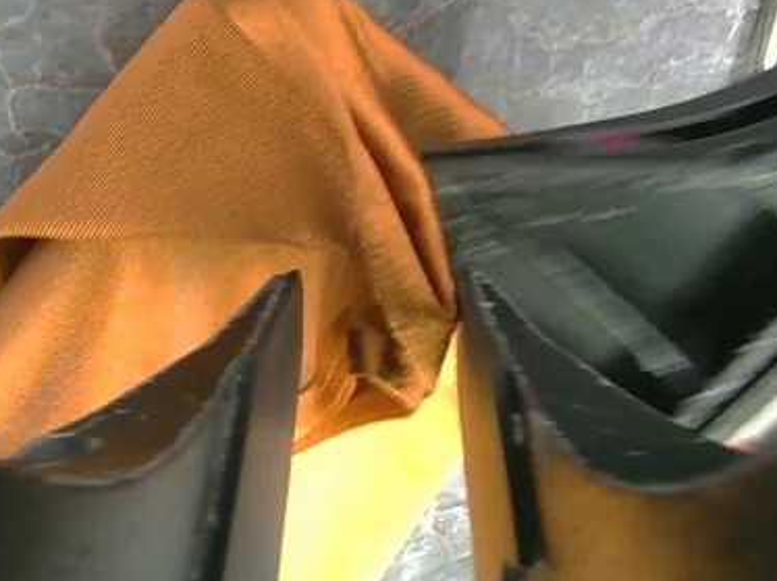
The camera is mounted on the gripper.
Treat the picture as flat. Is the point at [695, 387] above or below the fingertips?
The point at [695, 387] appears below the fingertips in the picture.

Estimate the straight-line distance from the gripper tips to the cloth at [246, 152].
I estimate 3.5 cm.

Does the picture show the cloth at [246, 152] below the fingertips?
No.

